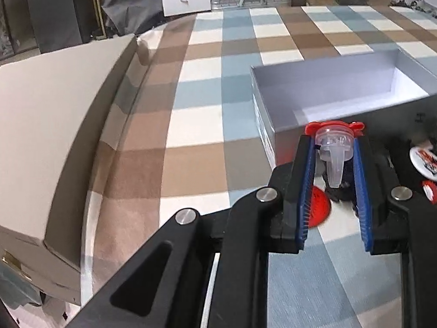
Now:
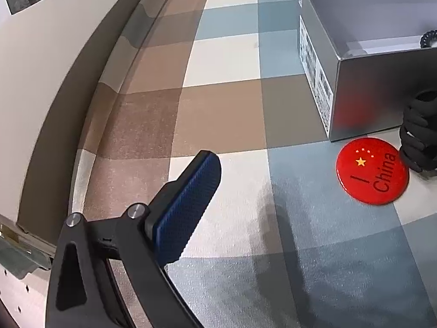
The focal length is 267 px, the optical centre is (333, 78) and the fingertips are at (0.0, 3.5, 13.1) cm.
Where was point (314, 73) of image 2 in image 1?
[264, 137]
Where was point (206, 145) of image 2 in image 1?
[186, 189]
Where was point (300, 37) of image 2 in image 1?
[254, 108]
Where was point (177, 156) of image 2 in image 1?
[165, 197]
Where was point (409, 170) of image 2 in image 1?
[331, 203]
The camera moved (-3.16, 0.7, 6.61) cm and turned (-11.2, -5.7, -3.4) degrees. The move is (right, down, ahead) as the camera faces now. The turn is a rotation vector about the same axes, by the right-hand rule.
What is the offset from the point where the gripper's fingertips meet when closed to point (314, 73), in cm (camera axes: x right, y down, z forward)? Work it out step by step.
Same point in image 1: (264, 137)
Lens distortion: too large to triangulate
Depth by eye ≈ 17.2 cm
Right of the camera = (x − centre x) × depth ÷ focal length = (314 − 333) × 17.2 ÷ 267 = -1.2 cm
Down from the camera = (y − centre y) × depth ÷ focal length = (73 − 78) × 17.2 ÷ 267 = -0.3 cm
From the fingertips = (right, down, depth) − fingertips = (-1.2, -0.3, 17.2) − (0.0, 3.5, 13.1) = (-1.2, -3.8, 4.1) cm
Between the fingers? no
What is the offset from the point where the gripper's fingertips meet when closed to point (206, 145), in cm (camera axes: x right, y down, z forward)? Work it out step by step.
Same point in image 1: (186, 189)
Lens distortion: too large to triangulate
Depth by eye ≈ 15.0 cm
Right of the camera ≈ -7.9 cm
Down from the camera ≈ 4.2 cm
From the fingertips = (right, down, depth) − fingertips = (-7.9, 4.2, 15.0) − (0.0, 3.5, 13.1) = (-7.9, 0.7, 1.9) cm
Between the fingers? no
